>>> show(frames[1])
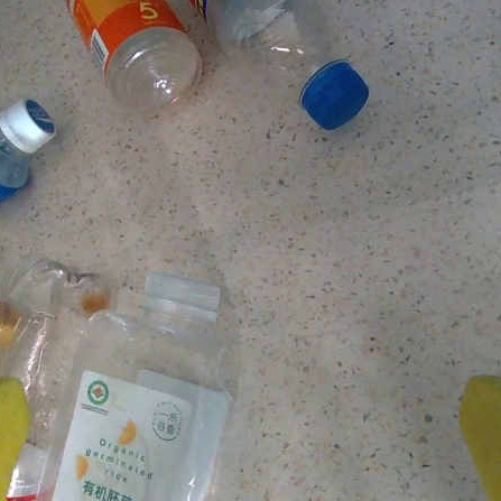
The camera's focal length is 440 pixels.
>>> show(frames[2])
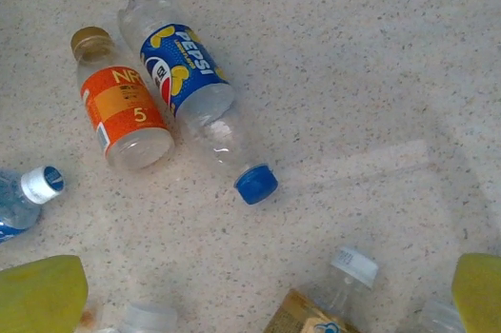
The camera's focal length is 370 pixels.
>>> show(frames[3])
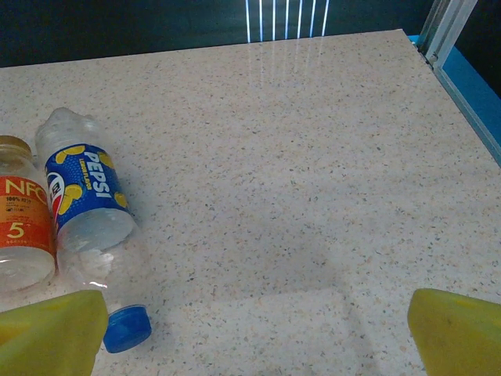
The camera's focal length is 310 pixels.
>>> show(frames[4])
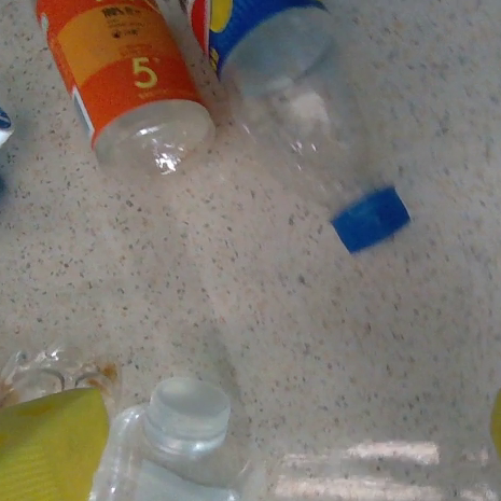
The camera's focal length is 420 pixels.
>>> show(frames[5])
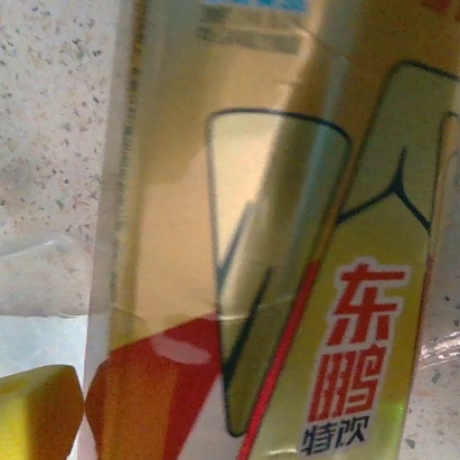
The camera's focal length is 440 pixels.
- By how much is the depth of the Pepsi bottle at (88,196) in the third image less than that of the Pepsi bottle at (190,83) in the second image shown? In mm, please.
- 69 millimetres
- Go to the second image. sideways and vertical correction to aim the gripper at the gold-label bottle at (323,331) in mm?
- 35 millimetres right, 131 millimetres down
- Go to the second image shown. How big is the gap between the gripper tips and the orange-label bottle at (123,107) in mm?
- 256 millimetres
